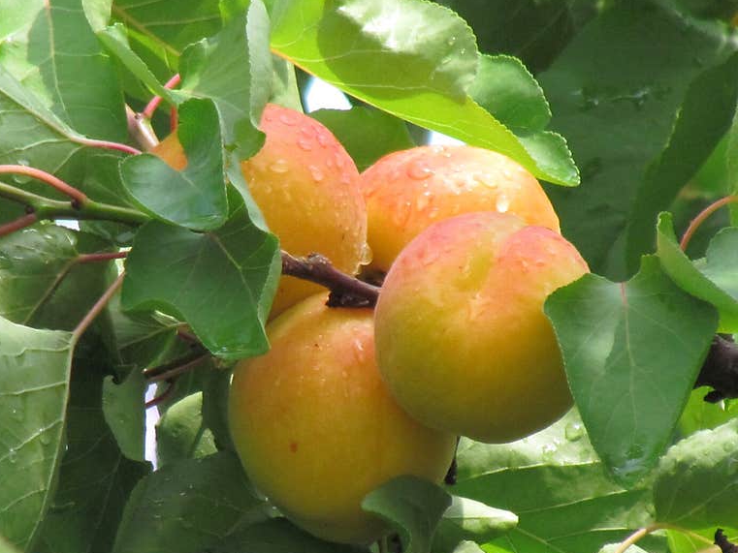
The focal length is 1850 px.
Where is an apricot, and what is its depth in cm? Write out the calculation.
Location: (327, 423)
Opposite edges: (282, 315), (373, 537)
Apparent size = sqrt((373 - 282)^2 + (537 - 315)^2) = 240 px
Physical size ≈ 5.0 cm
Depth = focal length * physical size / apparent size = 1850 * 5.0 / 240 = 38.5 cm
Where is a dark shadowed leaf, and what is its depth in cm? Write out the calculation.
Location: (630, 359)
Opposite edges: (632, 481), (644, 259)
Apparent size = sqrt((644 - 632)^2 + (481 - 259)^2) = 222 px
Physical size ≈ 4.2 cm
Depth = focal length * physical size / apparent size = 1850 * 4.2 / 222 = 35.0 cm
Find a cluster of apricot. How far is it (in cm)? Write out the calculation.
Location: (415, 329)
Opposite edges: (326, 538), (450, 147)
Apparent size = sqrt((450 - 326)^2 + (538 - 147)^2) = 410 px
Physical size ≈ 8.4 cm
Depth = focal length * physical size / apparent size = 1850 * 8.4 / 410 = 37.9 cm
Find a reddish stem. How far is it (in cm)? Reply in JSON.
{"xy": [37, 175], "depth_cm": 37.6}
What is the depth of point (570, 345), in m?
0.345
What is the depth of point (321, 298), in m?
0.394
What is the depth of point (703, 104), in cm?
43.4
